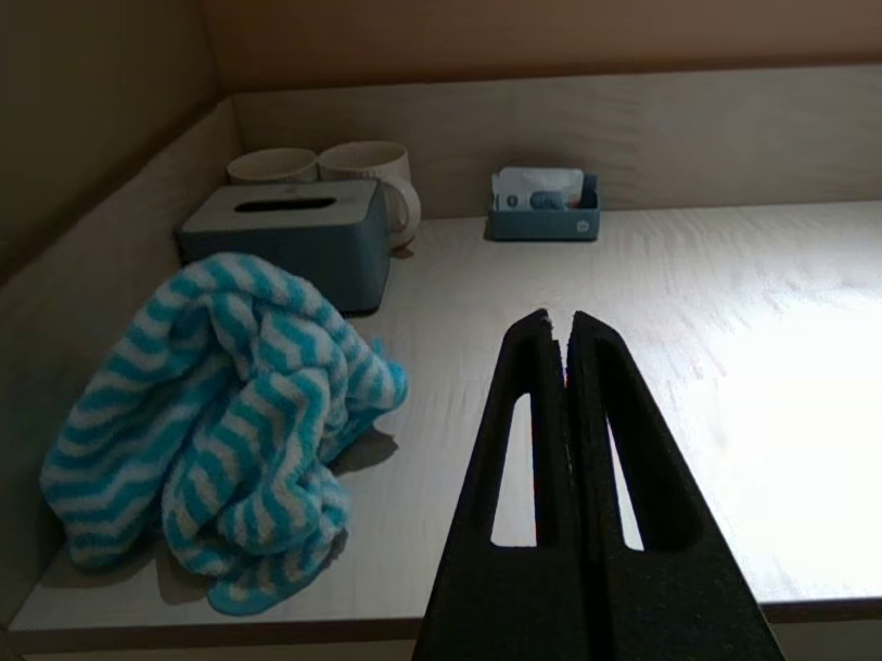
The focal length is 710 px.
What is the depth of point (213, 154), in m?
0.648
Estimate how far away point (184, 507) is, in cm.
36.2
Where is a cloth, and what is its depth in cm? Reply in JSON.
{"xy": [235, 420], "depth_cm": 37.4}
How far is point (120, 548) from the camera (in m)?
0.387
